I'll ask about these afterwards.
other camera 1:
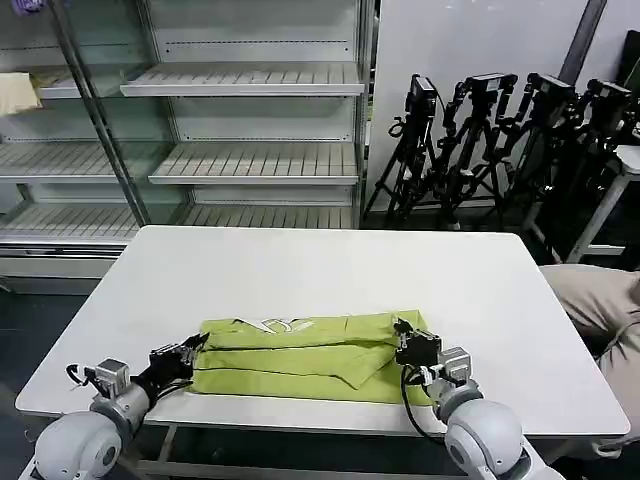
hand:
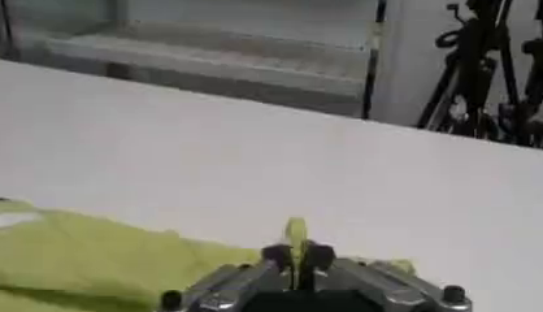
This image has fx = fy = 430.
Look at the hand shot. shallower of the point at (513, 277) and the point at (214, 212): the point at (513, 277)
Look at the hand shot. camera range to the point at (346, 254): 30.7 cm
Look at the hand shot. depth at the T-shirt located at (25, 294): 25.8 cm
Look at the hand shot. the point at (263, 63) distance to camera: 115.5 cm
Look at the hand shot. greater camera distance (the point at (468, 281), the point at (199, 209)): the point at (199, 209)
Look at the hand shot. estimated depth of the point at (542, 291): 27.8 cm
